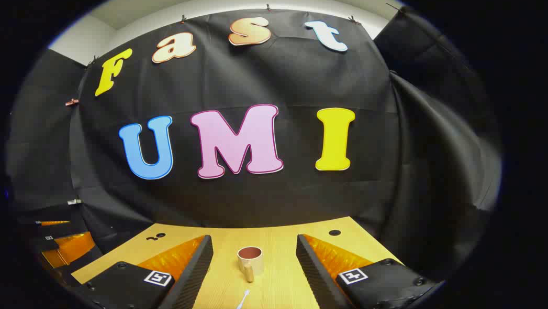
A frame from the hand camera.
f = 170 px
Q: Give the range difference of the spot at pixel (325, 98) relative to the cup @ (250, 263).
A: around 12.4 inches
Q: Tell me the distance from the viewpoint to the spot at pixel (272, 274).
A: around 15.9 inches
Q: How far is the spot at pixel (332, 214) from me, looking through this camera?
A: around 30.6 inches
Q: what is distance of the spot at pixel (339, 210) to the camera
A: around 30.5 inches
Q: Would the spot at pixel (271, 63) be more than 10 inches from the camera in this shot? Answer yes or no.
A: yes
